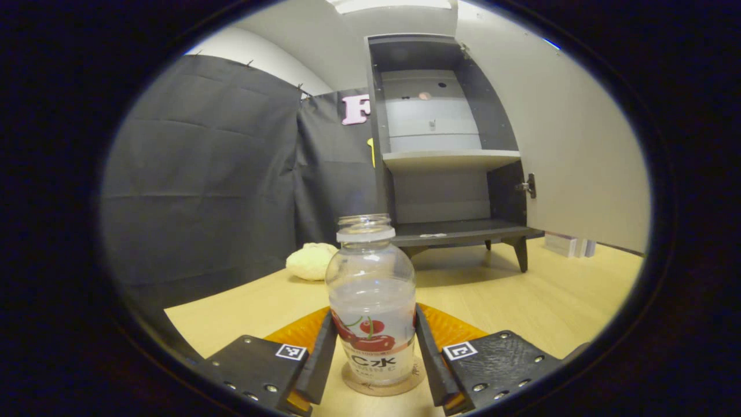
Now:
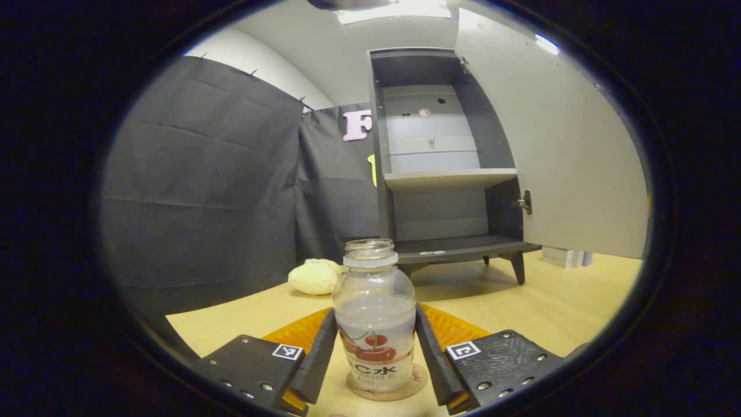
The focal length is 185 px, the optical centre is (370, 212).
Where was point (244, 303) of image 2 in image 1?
[243, 291]
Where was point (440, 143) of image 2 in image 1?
[440, 125]
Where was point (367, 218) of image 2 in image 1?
[367, 200]
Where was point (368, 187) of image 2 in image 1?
[368, 170]
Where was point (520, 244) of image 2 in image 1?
[523, 229]
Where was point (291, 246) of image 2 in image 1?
[291, 231]
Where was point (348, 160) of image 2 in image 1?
[348, 144]
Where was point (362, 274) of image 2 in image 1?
[357, 250]
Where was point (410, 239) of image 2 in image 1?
[410, 222]
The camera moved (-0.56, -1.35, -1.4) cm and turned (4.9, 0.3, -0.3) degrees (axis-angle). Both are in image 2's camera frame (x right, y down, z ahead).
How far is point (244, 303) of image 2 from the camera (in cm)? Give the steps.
In image 1: (243, 291)
Lens distortion: too large to triangulate
Depth by eye ≈ 42.5 cm
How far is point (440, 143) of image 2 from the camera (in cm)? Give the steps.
In image 1: (440, 125)
Lens distortion: too large to triangulate
Depth by eye ≈ 69.6 cm
